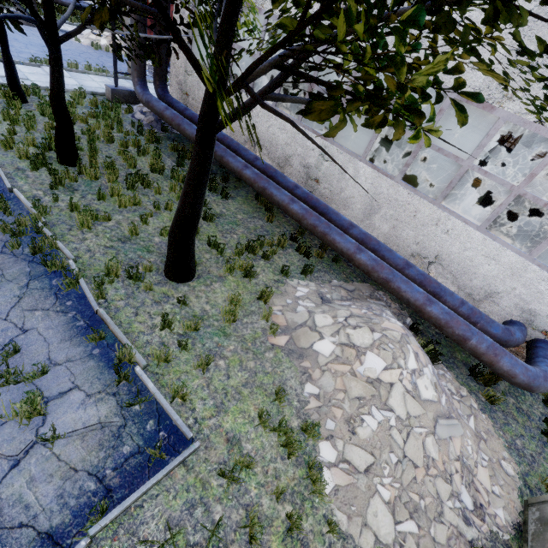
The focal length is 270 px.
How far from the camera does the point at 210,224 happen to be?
8.46 metres

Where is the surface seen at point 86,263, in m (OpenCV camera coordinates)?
(-4.12, -0.24, 6.04)

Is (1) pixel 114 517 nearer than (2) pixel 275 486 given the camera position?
Yes

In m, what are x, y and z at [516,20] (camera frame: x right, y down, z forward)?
(1.79, -1.87, 2.02)

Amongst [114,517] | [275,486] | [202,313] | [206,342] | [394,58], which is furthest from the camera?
[202,313]

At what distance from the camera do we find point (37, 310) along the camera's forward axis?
16.3ft

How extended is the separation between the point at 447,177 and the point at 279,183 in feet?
18.7

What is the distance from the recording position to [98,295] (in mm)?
5426

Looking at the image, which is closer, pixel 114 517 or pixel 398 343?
pixel 114 517

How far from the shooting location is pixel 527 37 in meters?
5.74

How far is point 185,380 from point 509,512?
6.34m

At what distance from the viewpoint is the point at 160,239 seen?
7309 millimetres

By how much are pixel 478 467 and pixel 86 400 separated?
285 inches

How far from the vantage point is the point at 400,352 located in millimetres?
5672

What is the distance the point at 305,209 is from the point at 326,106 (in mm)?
5890

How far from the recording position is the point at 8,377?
3895 mm

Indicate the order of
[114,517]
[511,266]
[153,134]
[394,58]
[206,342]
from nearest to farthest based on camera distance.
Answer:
[394,58]
[114,517]
[206,342]
[511,266]
[153,134]

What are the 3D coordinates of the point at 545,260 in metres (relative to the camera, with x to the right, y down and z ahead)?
(11.84, -0.58, 11.97)

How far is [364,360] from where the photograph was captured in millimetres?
5535

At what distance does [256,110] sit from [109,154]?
5631mm

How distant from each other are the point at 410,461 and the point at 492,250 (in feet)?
19.1

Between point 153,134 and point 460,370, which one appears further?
point 153,134

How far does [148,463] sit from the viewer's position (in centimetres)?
373
